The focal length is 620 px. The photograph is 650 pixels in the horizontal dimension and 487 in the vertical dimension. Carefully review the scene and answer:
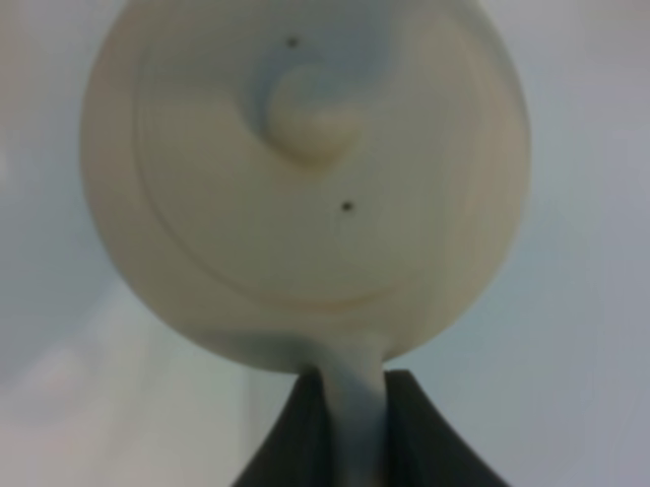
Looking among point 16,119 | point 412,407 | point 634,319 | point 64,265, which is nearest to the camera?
point 412,407

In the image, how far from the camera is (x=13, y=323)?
23.6 cm

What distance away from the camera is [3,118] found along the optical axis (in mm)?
216

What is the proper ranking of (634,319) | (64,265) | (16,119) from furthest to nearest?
(634,319)
(64,265)
(16,119)

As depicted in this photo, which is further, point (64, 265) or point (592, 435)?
point (592, 435)

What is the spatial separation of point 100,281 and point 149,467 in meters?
0.114

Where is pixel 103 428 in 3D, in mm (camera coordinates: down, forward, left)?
(85, 291, 104)

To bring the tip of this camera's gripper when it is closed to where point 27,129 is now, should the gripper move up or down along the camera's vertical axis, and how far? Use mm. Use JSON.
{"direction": "up", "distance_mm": 72}

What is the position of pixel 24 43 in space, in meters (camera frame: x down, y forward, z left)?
(-0.071, 0.218, 0.105)

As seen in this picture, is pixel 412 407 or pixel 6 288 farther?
pixel 6 288

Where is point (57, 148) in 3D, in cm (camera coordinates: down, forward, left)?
(-3.7, 24.0, 10.4)

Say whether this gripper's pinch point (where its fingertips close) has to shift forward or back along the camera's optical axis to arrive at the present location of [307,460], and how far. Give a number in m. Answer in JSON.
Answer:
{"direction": "back", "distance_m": 0.034}

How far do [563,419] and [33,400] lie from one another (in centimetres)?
26.0

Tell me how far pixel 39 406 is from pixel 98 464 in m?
0.053

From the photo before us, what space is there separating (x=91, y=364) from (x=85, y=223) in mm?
65

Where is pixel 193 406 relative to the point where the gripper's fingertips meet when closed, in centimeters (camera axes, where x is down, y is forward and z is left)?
(6.2, 23.5, 7.9)

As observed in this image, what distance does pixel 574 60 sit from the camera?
0.887 ft

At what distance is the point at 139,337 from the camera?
0.998ft

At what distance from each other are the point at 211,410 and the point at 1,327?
165mm

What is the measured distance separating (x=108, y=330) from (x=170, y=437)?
0.088 meters

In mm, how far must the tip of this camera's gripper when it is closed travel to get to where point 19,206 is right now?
165

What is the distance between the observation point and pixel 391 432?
10.0 cm

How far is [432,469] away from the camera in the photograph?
8.2cm

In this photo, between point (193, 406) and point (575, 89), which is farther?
point (193, 406)

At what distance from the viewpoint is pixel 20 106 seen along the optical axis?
222mm

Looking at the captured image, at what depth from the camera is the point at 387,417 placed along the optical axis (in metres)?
0.103

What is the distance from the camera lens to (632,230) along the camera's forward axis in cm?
29.6
